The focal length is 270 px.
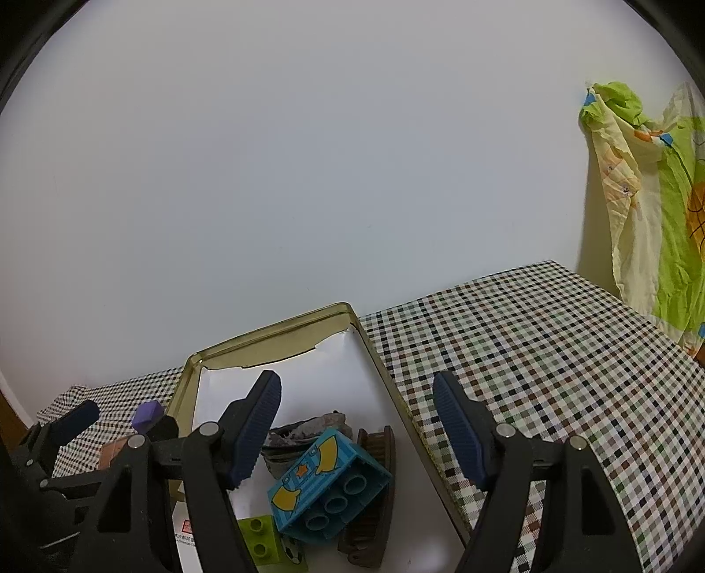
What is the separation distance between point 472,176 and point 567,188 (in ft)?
0.61

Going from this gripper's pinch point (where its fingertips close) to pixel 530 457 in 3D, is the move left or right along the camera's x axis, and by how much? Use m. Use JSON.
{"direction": "right", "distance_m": 0.049}

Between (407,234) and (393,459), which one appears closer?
(393,459)

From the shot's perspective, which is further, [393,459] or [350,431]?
[350,431]

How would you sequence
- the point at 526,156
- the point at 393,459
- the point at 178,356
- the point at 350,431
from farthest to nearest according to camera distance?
the point at 178,356 → the point at 526,156 → the point at 350,431 → the point at 393,459

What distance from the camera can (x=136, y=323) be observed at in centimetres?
33.2

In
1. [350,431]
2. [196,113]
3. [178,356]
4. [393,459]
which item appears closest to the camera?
[393,459]

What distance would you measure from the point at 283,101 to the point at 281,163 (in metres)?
0.07

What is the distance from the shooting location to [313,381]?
25.7cm

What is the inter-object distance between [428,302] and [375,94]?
26.2cm

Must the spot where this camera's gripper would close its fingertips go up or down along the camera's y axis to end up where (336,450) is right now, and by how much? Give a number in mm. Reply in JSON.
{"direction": "down", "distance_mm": 42}

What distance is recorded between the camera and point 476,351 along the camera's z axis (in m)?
0.24

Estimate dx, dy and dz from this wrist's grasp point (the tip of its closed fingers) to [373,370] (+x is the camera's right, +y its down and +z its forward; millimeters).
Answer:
(15, 26, 116)

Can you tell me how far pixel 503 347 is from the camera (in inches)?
9.25

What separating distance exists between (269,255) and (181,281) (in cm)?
13.4

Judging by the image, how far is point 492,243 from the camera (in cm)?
33.1

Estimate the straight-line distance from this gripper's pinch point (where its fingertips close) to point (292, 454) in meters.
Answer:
0.08

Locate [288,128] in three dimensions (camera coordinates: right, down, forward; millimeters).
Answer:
(-72, -188, 241)

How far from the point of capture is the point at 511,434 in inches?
2.67

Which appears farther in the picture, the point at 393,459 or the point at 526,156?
the point at 526,156

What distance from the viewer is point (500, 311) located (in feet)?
0.93

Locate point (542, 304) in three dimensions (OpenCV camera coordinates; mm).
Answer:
(222, 1, 269)

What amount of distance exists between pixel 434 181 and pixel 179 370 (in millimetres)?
452

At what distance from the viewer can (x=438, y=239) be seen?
0.32 metres

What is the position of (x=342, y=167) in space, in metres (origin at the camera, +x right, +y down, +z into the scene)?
(-0.014, -0.148, 0.270)

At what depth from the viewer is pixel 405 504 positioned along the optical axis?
0.440ft

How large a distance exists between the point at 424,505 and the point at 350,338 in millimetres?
190
